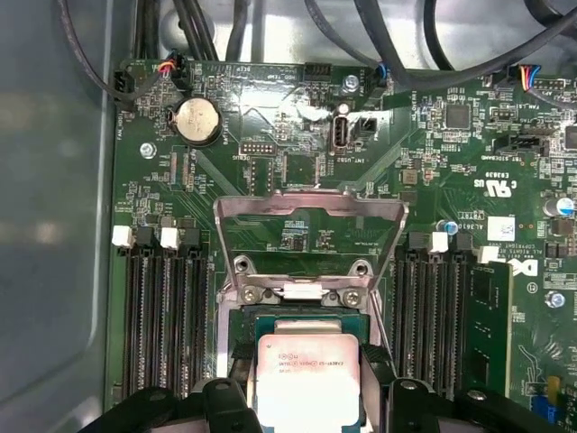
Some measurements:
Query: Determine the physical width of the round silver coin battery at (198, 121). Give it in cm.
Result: About 2.3 centimeters.
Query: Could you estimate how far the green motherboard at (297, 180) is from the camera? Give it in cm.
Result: About 17.0 centimeters.
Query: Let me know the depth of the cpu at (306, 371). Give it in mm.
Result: About 149 millimeters.
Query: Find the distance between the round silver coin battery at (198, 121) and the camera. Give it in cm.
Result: About 16.4 centimeters.
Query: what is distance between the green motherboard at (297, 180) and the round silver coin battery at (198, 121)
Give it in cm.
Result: About 5.3 centimeters.
